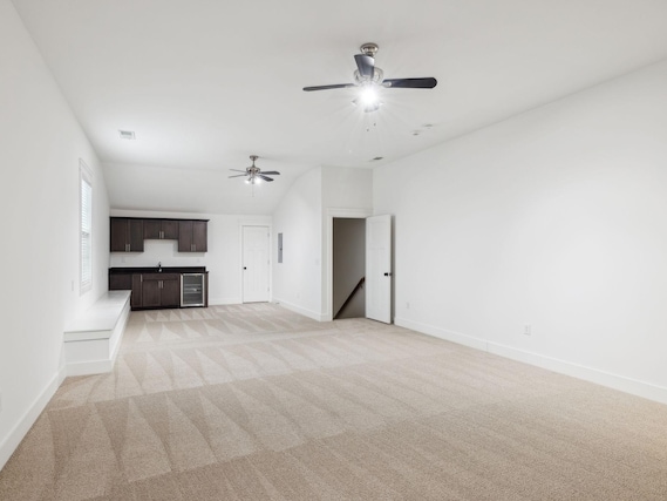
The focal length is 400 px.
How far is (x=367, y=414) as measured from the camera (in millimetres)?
3300

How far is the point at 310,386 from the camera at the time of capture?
156 inches

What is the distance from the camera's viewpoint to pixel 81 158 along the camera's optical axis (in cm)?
529

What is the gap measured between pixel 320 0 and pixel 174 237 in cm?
789

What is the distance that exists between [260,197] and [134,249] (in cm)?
316

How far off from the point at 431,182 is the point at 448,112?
5.61 ft

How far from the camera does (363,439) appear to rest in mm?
2870

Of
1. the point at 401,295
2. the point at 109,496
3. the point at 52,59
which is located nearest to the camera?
the point at 109,496

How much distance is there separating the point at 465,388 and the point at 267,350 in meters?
2.61

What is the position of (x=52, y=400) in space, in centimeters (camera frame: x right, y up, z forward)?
(-255, -136, 351)

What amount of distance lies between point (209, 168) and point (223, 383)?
510cm

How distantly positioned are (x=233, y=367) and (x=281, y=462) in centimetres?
219

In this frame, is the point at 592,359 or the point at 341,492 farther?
the point at 592,359

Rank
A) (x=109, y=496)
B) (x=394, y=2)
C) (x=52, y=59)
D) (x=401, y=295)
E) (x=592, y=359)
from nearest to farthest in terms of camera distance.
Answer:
(x=109, y=496) → (x=394, y=2) → (x=52, y=59) → (x=592, y=359) → (x=401, y=295)

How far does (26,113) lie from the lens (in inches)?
119

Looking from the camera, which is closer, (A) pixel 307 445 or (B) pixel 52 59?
(A) pixel 307 445

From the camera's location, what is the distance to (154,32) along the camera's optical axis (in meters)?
3.00

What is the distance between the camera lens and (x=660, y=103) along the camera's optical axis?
370 cm

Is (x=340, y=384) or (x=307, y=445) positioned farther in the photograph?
(x=340, y=384)

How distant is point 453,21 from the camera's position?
2.96 meters

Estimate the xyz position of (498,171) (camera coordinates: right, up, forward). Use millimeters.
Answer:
(2148, 1024, 5247)

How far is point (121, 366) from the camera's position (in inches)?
180

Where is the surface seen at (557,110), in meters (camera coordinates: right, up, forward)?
(2.49, 1.56, 4.52)
